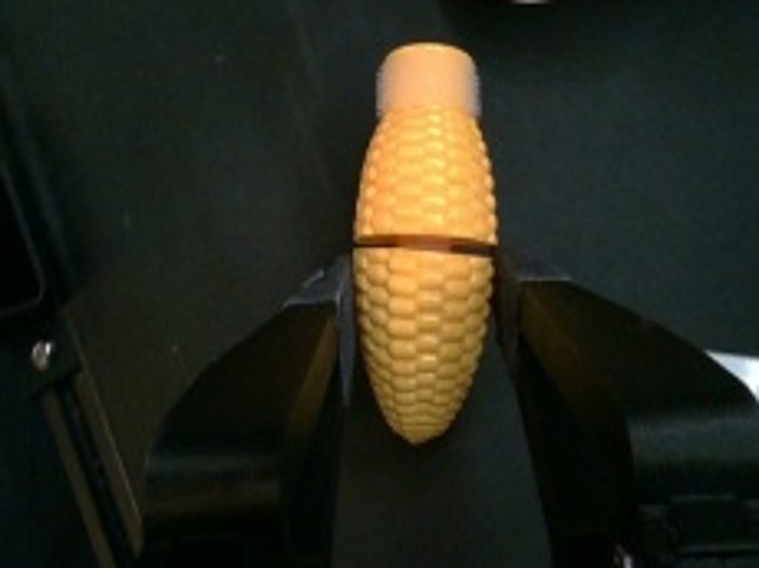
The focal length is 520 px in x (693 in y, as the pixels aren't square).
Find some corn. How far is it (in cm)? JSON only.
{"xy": [427, 206], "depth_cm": 12.3}
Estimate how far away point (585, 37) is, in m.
0.188
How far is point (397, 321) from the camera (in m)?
0.122
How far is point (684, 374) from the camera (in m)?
0.078
